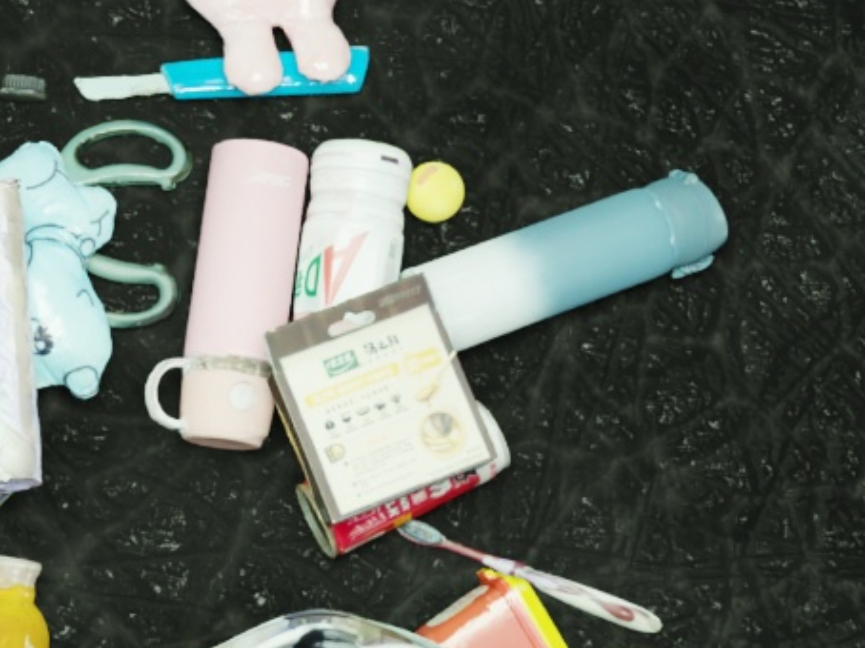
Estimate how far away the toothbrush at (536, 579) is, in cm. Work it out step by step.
Opposite edges: (399, 526), (662, 627)
True size across the line of sight ≈ 18.6 cm
Apparent size = √((662 - 399)² + (627 - 526)²) = 282 px
Focal length ≈ 1750 px
Depth = focal length · true size / apparent size = 1750 · 18.6 / 282 = 115.4 cm
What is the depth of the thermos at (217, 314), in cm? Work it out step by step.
Opposite edges: (250, 138), (201, 445)
True size across the line of sight ≈ 20.4 cm
Apparent size = √((250 - 201)² + (445 - 138)²) = 311 px
Depth = focal length · true size / apparent size = 1750 · 20.4 / 311 = 114.8 cm
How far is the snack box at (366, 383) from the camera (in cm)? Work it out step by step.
Opposite edges: (338, 303), (415, 492)
True size across the line of sight ≈ 12.7 cm
Apparent size = √((415 - 338)² + (492 - 303)²) = 204 px
Depth = focal length · true size / apparent size = 1750 · 12.7 / 204 = 108.9 cm
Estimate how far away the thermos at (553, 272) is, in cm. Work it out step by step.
Opposite edges: (438, 313), (723, 208)
True size across the line of sight ≈ 20.4 cm
Apparent size = √((723 - 438)² + (313 - 208)²) = 304 px
Depth = focal length · true size / apparent size = 1750 · 20.4 / 304 = 117.4 cm
